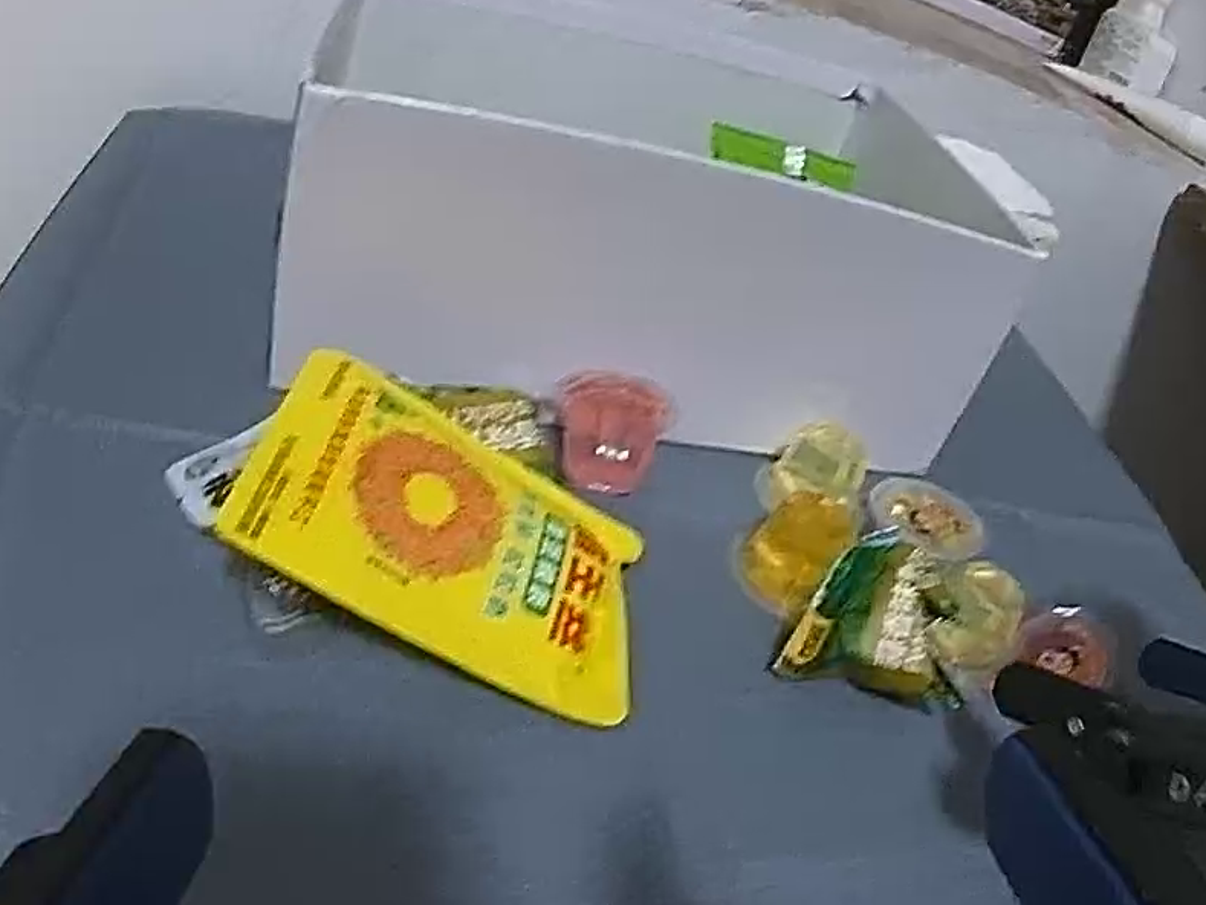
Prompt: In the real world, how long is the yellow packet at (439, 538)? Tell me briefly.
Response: Around 0.127 m long.

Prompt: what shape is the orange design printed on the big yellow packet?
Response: a ring, like a donut

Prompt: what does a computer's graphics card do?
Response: it handles the work of drawing images and video for the screen.

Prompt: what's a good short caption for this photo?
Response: snacks scattered beside an open box

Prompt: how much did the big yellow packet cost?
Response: i can't tell what it cost from a photo.

